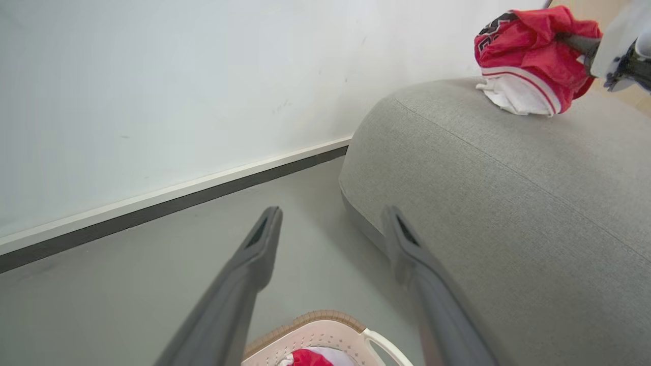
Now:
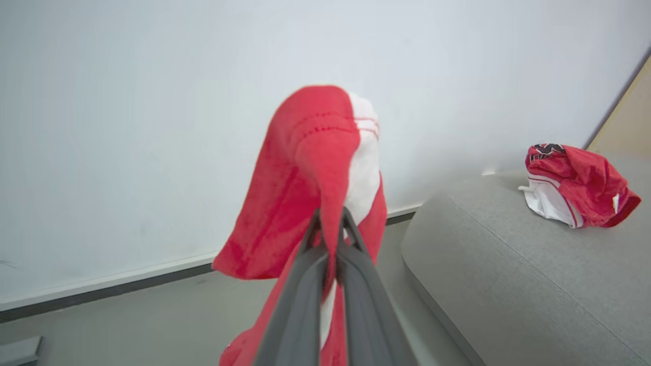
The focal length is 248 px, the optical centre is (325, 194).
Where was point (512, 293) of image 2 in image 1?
[489, 209]
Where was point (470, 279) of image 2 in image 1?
[431, 201]
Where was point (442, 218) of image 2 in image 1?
[391, 128]
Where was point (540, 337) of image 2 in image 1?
[529, 260]
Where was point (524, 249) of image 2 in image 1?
[499, 151]
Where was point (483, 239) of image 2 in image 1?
[448, 145]
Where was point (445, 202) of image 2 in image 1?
[392, 107]
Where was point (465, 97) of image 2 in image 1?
out of view
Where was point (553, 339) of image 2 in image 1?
[546, 259]
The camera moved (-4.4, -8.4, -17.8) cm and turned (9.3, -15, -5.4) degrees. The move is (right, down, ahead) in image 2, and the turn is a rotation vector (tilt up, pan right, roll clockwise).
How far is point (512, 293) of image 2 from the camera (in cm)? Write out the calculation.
Match in image 1: (489, 209)
Lens distortion: small
With the camera's turn undone = (489, 209) rotated by (-9.3, 15, 5.4) degrees = (608, 284)
Parallax in x = 608 - 512 = 96 px
Pixels from centre = 608 - 325 = 283 px
Depth = (focal length * move right - pixels from centre * move ahead) / parallax = (248 * (-4.4) - 283 * (-17.8)) / 96 = (-1091.2 - (-5037.4)) / 96 = 3946.2 / 96 = 41.1 cm
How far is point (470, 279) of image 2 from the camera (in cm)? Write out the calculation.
Match in image 1: (431, 201)
Lens distortion: small
With the camera's turn undone = (431, 201) rotated by (-9.3, 15, 5.4) degrees = (520, 262)
Parallax in x = 520 - 470 = 50 px
Pixels from centre = 520 - 325 = 195 px
Depth = (focal length * move right - pixels from centre * move ahead) / parallax = (248 * (-4.4) - 195 * (-17.8)) / 50 = (-1091.2 - (-3471)) / 50 = 2379.8 / 50 = 47.6 cm
